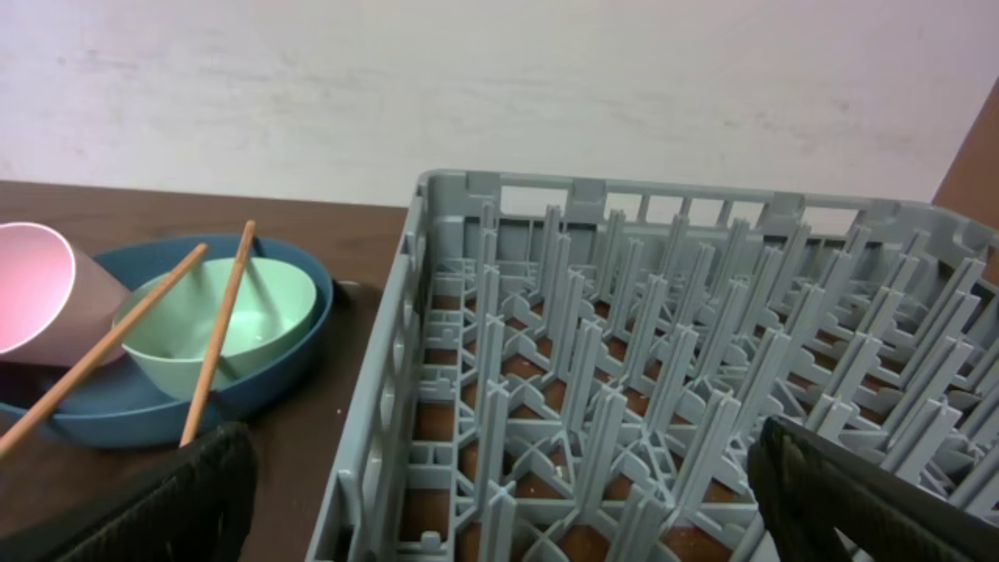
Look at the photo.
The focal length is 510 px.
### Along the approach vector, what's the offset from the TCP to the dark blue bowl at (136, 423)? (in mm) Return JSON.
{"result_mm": 128}

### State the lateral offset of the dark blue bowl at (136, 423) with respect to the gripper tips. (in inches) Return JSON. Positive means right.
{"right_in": -7.2}

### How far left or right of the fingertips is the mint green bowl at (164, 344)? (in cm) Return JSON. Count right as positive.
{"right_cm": -22.5}

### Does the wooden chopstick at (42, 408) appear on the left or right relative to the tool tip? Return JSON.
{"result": "left"}

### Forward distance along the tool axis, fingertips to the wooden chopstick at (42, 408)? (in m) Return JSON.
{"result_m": 0.114}

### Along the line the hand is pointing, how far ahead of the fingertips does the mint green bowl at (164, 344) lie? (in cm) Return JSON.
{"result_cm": 21.7}

